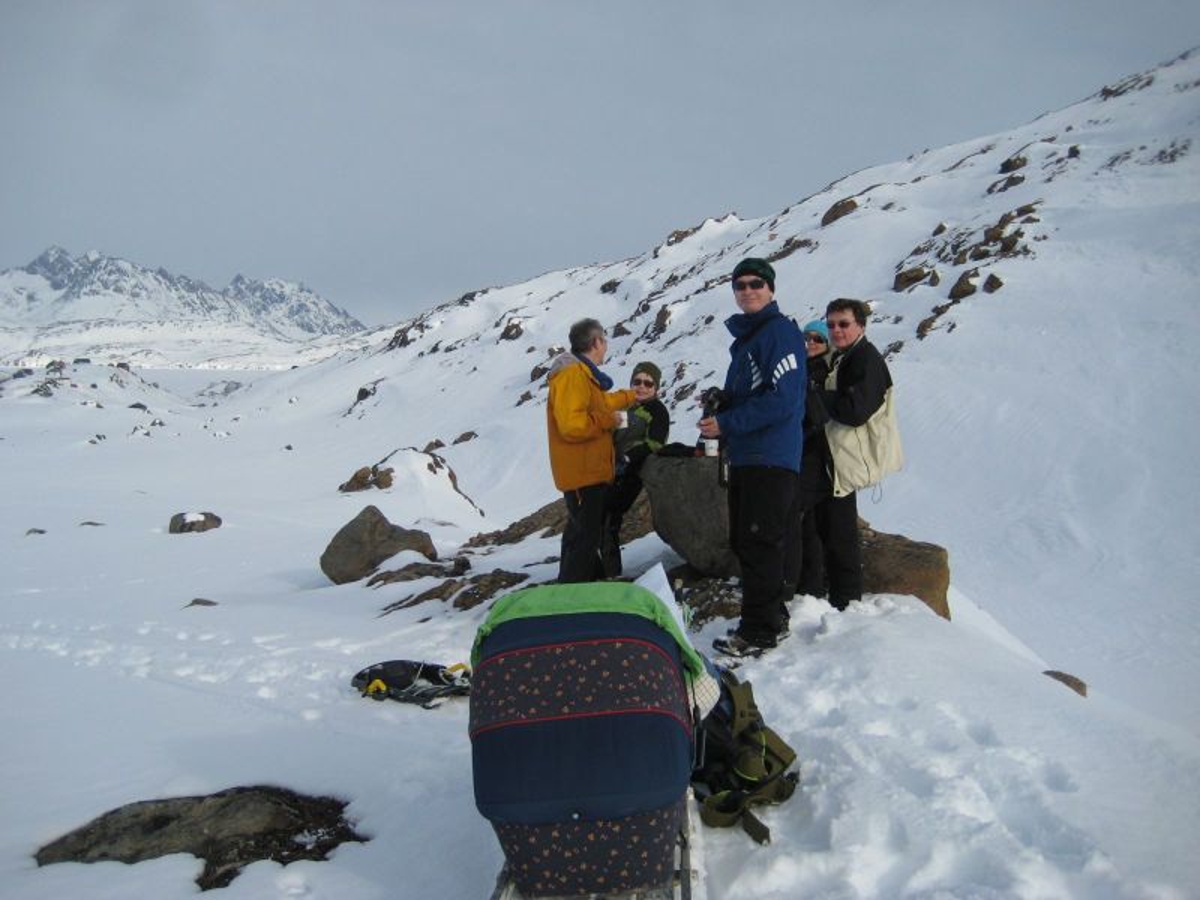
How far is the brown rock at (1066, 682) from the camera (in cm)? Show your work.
Endpoints: (1043, 670), (1087, 696)
True size ≈ 43.4 cm
Apparent size = sqrt((1087 - 1043)^2 + (696 - 670)^2) = 51 px
Focal length ≈ 700 px
Distance from the camera = focal length * true size / apparent size = 700 * 43.4 / 51 = 595.7 cm
